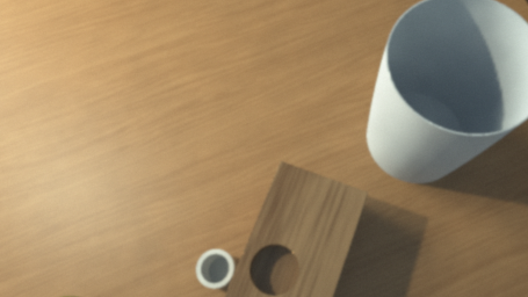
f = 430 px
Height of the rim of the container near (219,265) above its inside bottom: 1.1 inches
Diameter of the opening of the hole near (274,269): 1.7 inches
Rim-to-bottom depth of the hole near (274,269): 0.6 inches
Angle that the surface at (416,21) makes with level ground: 89°
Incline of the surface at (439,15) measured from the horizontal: 89°
